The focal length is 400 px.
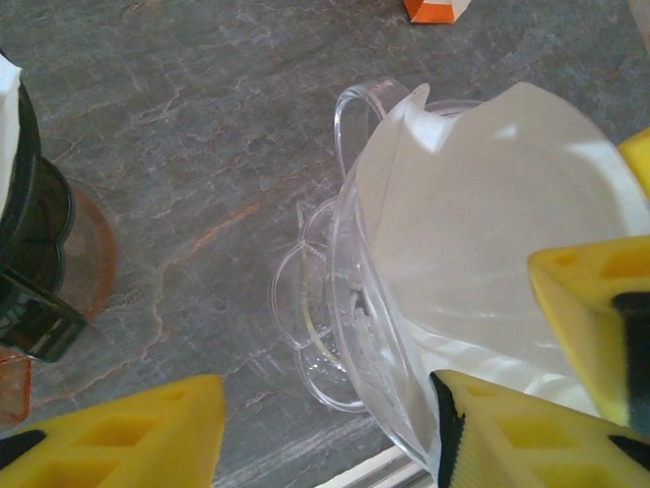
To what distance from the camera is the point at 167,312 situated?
0.25 meters

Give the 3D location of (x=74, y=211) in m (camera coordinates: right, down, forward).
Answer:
(-0.101, -0.014, 0.164)

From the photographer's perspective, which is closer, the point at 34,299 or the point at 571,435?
the point at 571,435

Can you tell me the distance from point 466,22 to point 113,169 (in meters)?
0.35

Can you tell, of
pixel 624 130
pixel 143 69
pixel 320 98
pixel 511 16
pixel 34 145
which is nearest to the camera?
pixel 34 145

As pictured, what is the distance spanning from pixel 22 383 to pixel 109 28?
22.8 cm

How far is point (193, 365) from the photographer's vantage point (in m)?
0.25

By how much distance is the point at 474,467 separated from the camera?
0.07 meters

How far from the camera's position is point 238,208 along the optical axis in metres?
0.28

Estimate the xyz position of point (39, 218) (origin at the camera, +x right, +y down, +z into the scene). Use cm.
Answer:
(-11.1, -1.1, 15.6)

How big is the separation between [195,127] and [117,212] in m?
0.08

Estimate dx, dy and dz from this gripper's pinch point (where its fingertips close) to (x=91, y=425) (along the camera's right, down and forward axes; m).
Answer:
(-0.041, -0.003, -0.025)

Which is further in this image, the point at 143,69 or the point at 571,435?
the point at 143,69

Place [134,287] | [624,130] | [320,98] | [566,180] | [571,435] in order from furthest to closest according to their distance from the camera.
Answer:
[624,130] > [320,98] > [134,287] > [566,180] > [571,435]

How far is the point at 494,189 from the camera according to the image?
0.13 meters

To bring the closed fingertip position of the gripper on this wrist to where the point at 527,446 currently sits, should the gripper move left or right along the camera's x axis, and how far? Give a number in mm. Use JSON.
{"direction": "right", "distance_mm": 35}

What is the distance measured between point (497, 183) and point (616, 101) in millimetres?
449

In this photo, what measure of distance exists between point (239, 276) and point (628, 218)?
0.21 meters

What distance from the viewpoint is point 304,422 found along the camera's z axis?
26.5 cm

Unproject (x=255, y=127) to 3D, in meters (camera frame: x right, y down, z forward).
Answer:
(-0.047, -0.086, 0.292)

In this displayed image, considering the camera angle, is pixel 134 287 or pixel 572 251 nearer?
pixel 572 251

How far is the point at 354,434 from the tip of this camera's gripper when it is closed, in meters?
0.21

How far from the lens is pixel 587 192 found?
0.404ft

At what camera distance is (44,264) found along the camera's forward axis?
6.08 inches

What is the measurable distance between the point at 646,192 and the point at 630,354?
0.243ft

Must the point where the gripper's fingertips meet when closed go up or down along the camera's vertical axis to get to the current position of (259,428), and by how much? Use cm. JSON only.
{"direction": "down", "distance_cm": 8.3}

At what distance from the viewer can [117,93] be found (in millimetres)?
264
